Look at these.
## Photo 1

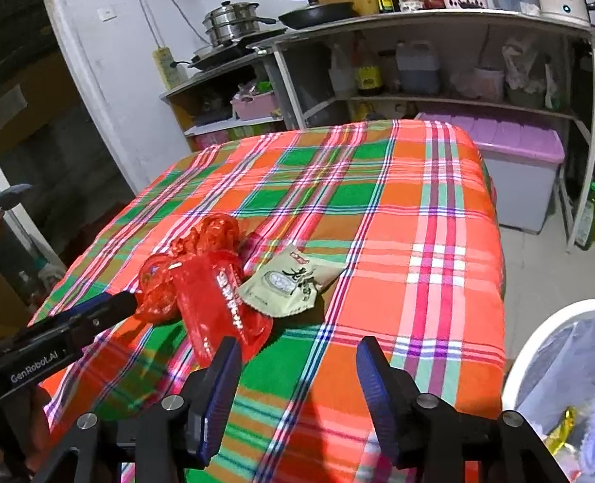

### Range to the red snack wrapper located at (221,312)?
approx. 8.4 in

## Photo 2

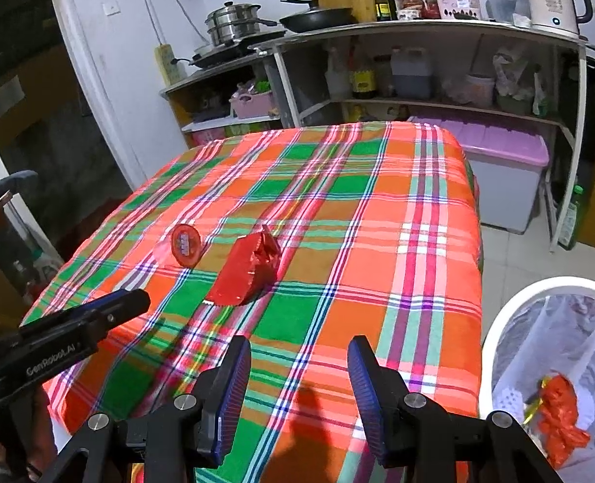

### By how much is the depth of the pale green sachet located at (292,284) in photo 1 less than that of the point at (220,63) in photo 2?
34.6 in

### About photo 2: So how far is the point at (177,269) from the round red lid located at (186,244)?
approx. 1.3 in

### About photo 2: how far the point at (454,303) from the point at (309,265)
approx. 5.0 in

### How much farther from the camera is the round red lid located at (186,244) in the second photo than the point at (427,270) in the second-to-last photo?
3.8 in

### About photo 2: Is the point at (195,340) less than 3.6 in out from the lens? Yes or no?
no

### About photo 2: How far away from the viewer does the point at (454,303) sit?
approx. 7.6 in

